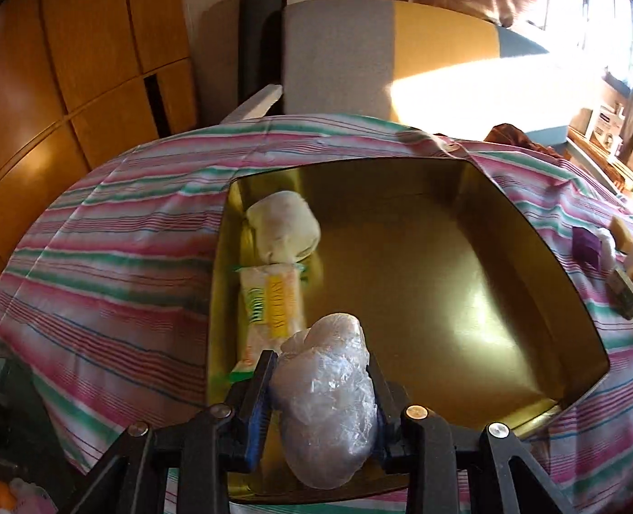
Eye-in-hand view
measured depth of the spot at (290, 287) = 8 in
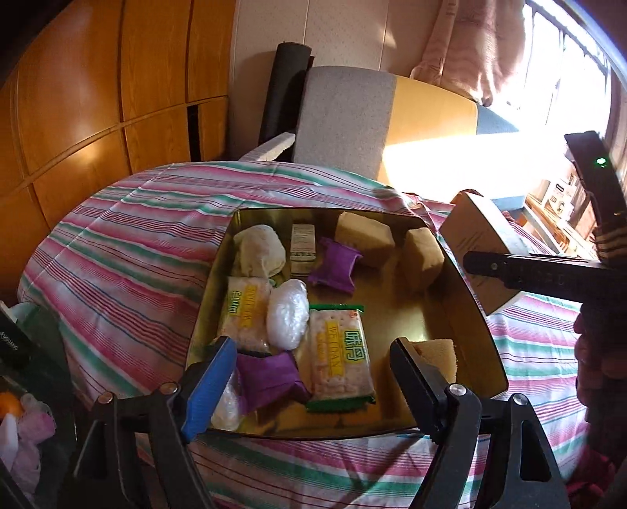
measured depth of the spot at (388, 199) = 19 in
